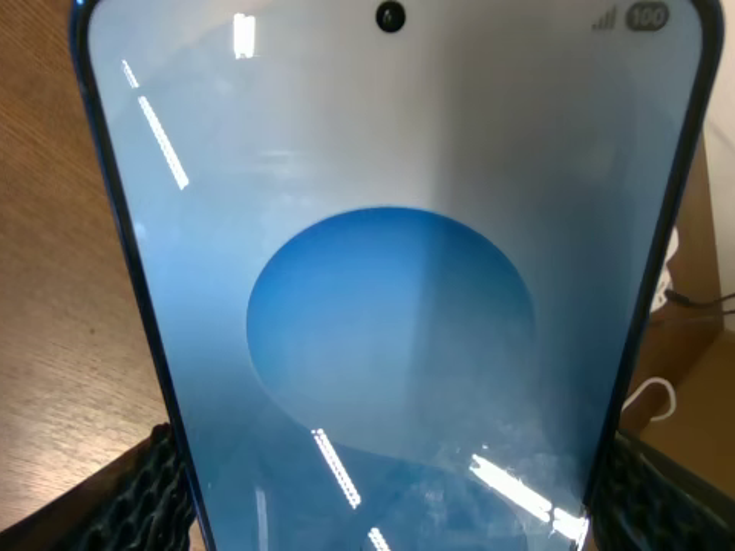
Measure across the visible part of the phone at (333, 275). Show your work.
Real size ≈ 7.5 cm
Edge pixels: (132, 275), (657, 275)
Size in the image = 657 − 132 = 525 px
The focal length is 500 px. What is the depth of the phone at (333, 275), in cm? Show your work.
Depth = focal length × real size / size in the image = 500 × 7.5 / 525 = 7.1 cm
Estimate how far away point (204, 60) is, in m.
0.06
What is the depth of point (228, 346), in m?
0.08
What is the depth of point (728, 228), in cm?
71.9
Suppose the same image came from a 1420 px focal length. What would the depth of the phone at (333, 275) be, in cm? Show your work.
Depth = focal length × real size / size in the image = 1420 × 7.5 / 525 = 20.3 cm
